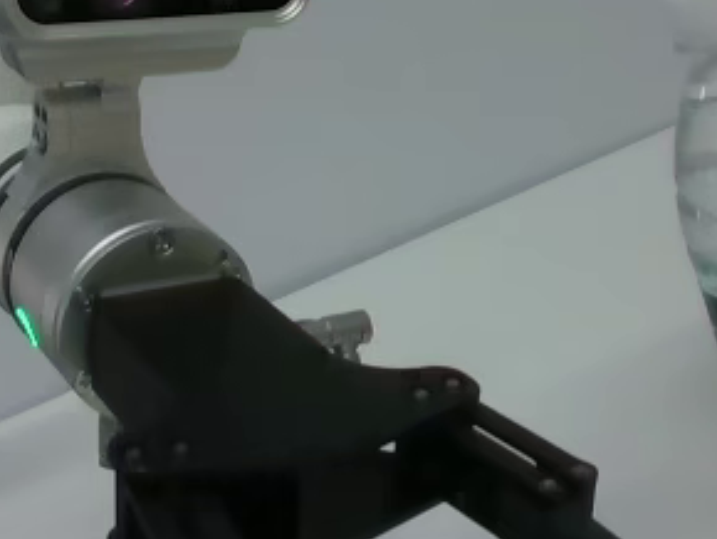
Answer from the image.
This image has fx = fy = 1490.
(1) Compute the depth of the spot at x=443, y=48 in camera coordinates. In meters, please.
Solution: Roughly 0.881 meters.
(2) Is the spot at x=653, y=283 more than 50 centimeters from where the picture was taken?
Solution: Yes.
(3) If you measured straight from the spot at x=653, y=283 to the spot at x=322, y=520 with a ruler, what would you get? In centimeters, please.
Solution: Roughly 42.6 centimeters.
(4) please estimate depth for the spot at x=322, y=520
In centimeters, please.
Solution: Roughly 32.2 centimeters.
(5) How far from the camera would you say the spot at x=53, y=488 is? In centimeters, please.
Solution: Roughly 73.8 centimeters.
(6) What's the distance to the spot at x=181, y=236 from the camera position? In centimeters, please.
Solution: Roughly 39.9 centimeters.
